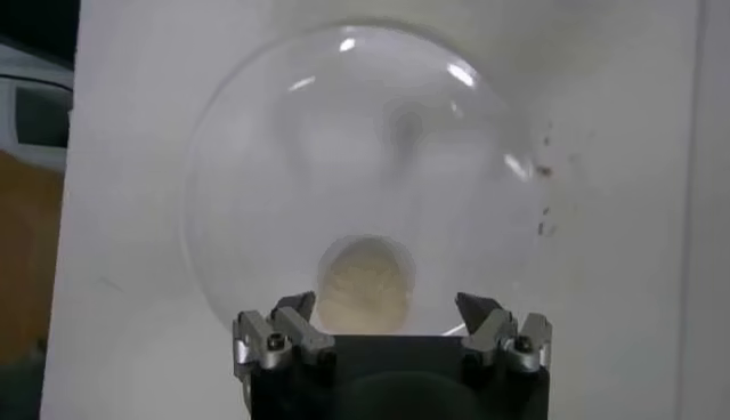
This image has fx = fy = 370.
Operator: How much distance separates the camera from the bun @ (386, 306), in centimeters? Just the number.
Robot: 34.9
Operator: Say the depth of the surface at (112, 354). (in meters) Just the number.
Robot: 0.340
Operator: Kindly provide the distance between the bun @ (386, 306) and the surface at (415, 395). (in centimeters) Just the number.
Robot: 22.5
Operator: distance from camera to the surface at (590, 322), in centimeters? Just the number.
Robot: 37.6
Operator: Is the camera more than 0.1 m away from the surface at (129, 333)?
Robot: yes
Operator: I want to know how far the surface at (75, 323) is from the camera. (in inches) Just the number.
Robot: 13.3
